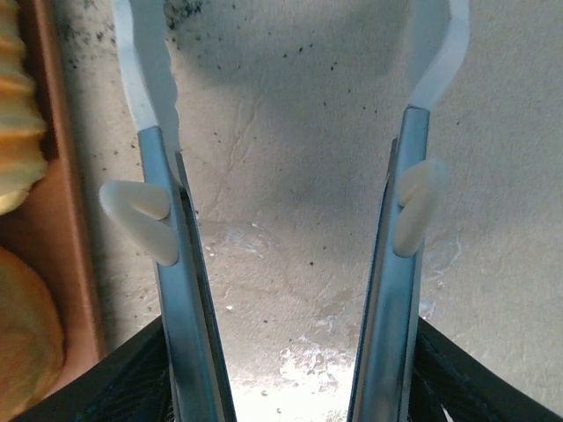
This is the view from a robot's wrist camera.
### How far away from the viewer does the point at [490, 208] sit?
Around 140 mm.

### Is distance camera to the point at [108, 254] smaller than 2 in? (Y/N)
N

